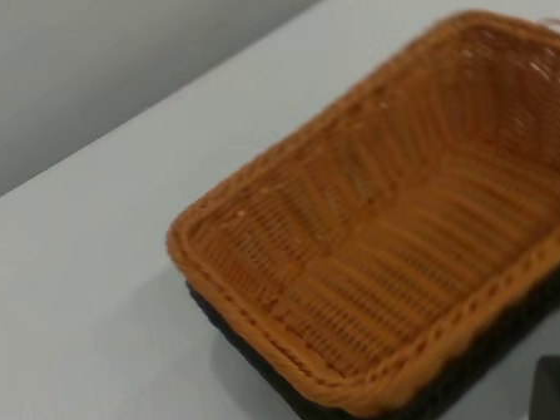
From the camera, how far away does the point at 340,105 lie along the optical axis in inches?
23.38

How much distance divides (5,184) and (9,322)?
24.3 cm

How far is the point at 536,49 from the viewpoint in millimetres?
577

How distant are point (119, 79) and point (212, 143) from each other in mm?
165

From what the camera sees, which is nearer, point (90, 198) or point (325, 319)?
point (325, 319)

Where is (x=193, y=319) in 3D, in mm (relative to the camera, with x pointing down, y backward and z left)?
(90, -634, 72)

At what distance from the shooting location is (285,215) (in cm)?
58.9

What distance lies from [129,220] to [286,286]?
20.9cm

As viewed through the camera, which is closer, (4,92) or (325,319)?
(325,319)

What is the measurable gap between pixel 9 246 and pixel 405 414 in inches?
17.61

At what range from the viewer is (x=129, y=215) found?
2.418ft

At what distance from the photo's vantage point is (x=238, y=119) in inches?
31.79

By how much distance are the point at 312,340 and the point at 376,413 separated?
0.12m

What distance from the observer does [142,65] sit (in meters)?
0.89

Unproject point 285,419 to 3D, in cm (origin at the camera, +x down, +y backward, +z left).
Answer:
(15.2, -55.3, -0.4)

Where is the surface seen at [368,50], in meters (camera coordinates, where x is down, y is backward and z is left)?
(-0.174, -0.844, -0.097)

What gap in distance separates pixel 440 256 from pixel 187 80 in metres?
0.47

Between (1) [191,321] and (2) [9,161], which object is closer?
(1) [191,321]

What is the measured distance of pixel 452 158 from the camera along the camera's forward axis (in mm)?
652

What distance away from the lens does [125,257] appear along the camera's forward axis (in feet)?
2.29

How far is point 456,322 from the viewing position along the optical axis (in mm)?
431
